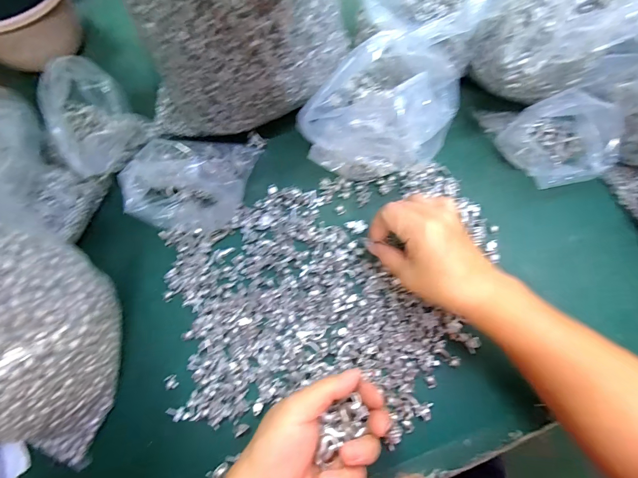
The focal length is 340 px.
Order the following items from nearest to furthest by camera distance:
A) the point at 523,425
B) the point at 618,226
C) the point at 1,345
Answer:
the point at 1,345 < the point at 523,425 < the point at 618,226

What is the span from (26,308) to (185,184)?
0.195 metres

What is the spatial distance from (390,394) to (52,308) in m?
0.285

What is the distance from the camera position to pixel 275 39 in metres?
0.276

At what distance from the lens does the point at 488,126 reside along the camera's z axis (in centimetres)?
41.5

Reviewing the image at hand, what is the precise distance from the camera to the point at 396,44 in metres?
0.350

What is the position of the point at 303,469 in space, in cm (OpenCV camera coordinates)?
(-1.0, 15.3, 22.6)

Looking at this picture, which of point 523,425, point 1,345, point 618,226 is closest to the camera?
point 1,345

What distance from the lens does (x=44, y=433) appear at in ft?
0.923

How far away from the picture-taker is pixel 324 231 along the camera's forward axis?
380mm

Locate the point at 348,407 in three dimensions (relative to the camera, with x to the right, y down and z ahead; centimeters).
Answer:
(2.2, 12.6, 25.6)

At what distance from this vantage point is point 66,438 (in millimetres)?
304

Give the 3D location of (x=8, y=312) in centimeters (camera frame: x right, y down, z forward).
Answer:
(-20.5, 4.9, 22.6)

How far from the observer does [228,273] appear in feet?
1.202

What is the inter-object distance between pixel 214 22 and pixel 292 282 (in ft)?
0.782

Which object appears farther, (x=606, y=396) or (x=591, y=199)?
(x=591, y=199)

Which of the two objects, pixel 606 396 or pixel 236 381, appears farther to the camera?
pixel 236 381

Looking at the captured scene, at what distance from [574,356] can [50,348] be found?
0.370 meters

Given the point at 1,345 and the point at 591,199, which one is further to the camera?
the point at 591,199

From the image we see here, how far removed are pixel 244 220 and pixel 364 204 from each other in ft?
0.451

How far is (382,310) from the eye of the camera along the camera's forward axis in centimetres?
34.7

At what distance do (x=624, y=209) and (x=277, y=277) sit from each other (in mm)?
401

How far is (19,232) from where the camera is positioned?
0.249 meters
